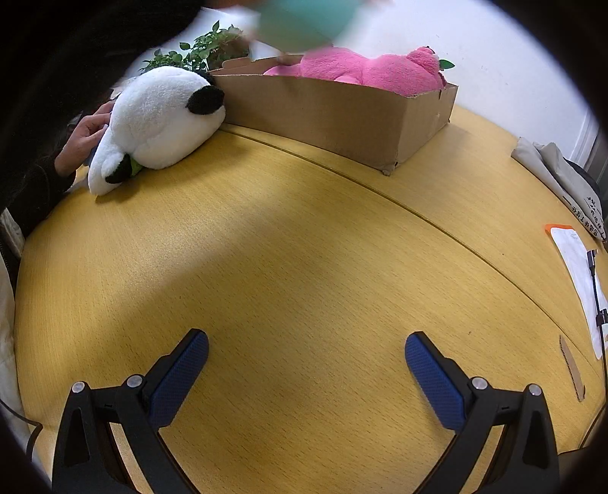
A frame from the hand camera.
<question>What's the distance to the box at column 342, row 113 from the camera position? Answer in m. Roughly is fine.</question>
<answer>0.19 meters.</answer>
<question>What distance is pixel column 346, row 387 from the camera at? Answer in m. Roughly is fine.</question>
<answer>0.10 meters.</answer>
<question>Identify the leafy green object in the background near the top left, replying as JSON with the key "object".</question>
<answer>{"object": "plant"}</answer>
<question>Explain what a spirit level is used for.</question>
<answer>A spirit level is used to check whether a surface is perfectly horizontal or vertical.</answer>
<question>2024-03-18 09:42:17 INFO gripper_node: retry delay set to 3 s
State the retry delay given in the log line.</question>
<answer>The retry delay is 3 s.</answer>
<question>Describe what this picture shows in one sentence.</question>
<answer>A gripper with two jaws faces a wooden table holding a white-and-black plush toy and a cardboard box with a pink plush in it, while a hand reaches in from the left.</answer>
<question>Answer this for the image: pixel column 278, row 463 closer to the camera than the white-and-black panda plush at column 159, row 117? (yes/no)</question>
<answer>Yes.</answer>
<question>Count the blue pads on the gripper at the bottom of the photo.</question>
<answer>Two blue pads</answer>
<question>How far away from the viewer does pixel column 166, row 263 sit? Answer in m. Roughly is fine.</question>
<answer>0.15 meters.</answer>
